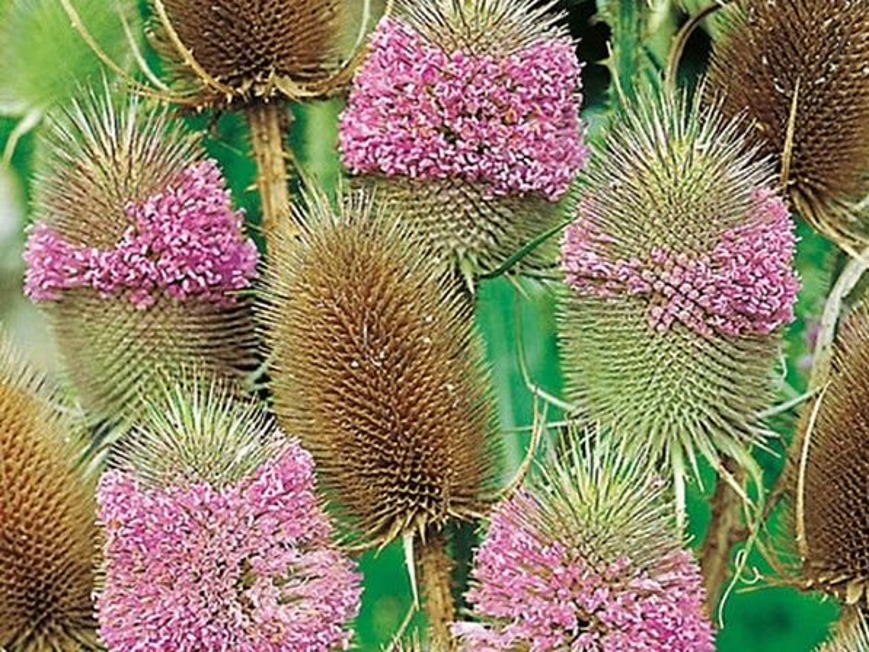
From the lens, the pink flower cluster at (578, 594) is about 48.7 cm away.
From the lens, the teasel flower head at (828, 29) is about 54.0 cm away.
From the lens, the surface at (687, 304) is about 51.8 cm away.
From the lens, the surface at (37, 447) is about 54.0 cm away.
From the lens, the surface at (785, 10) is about 54.3 cm away.
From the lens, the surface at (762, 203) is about 52.2 cm away.
